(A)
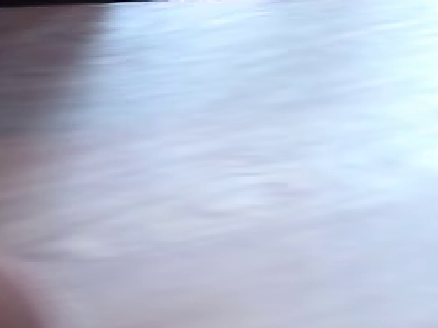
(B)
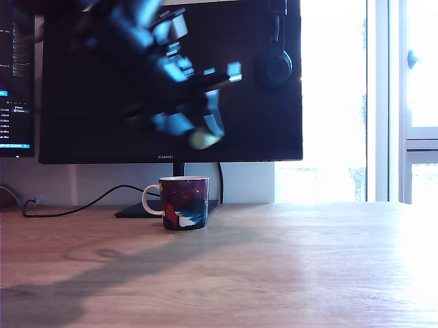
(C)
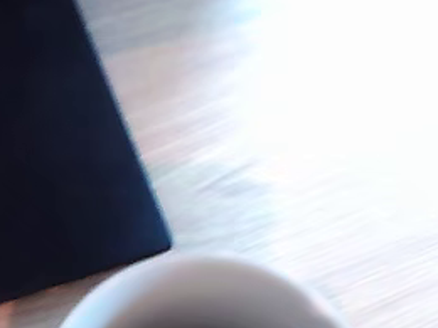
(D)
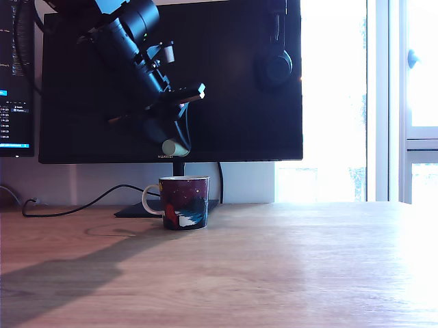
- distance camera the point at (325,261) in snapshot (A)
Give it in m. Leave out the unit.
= 0.347
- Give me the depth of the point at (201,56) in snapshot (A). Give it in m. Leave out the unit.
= 0.445
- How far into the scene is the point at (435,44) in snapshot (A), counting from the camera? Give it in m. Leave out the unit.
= 0.505
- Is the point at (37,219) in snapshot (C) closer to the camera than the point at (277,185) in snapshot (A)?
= Yes.
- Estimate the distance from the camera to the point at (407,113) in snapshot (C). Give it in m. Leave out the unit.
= 0.317
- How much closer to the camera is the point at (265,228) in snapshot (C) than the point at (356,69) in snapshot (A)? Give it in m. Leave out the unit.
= 0.183
